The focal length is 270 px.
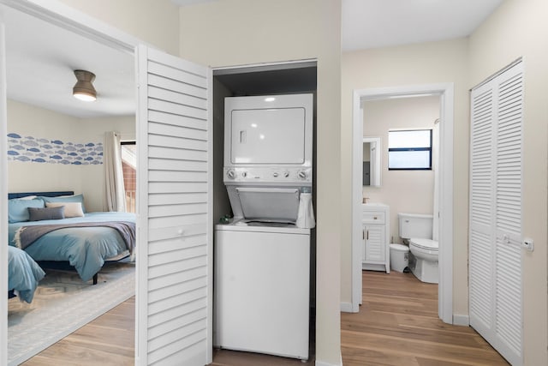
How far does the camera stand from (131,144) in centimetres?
588

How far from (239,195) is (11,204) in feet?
13.4

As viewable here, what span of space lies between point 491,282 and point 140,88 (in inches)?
113

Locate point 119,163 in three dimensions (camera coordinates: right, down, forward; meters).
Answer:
(-3.23, -0.41, 5.65)

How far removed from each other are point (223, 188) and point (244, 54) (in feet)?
3.70

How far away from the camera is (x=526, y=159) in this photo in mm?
1758

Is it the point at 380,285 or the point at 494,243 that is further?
the point at 380,285

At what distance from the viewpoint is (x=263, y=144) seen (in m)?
2.03

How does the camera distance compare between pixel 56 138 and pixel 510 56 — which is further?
pixel 56 138

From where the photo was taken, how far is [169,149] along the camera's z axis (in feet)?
5.61

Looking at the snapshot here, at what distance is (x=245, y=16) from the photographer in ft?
6.26

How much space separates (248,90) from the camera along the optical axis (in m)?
2.99

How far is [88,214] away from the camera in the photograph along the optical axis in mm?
4957

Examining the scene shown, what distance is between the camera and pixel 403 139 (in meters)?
4.15

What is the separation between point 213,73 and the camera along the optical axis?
2051mm

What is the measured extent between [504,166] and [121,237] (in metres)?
4.30

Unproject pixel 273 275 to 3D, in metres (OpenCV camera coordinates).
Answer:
(0.00, 0.66, 1.94)

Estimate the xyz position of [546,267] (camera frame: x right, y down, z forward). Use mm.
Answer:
(1595, 496, 1582)

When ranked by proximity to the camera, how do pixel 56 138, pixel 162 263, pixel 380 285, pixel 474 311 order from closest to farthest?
1. pixel 162 263
2. pixel 474 311
3. pixel 380 285
4. pixel 56 138

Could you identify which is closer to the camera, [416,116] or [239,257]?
[239,257]

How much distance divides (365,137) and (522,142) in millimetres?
2515

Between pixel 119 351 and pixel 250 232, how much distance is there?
1.39 m

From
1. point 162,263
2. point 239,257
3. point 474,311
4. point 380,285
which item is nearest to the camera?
point 162,263
